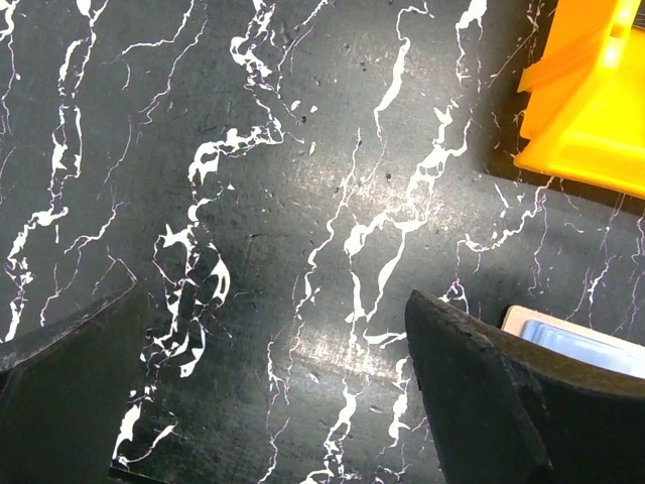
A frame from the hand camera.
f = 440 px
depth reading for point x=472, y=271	29 centimeters
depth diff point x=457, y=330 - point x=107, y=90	-15 centimeters
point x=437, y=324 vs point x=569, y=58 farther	point x=569, y=58
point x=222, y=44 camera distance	27 centimeters
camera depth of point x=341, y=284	28 centimeters
